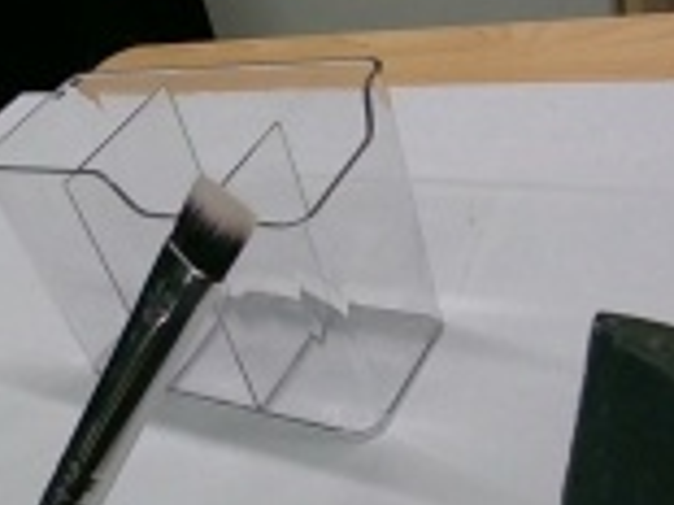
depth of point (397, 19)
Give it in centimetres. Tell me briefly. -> I'd estimate 163 cm.
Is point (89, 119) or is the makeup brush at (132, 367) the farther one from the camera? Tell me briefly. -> The farther one is point (89, 119).
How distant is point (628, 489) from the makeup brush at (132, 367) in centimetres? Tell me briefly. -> Approximately 6 cm.
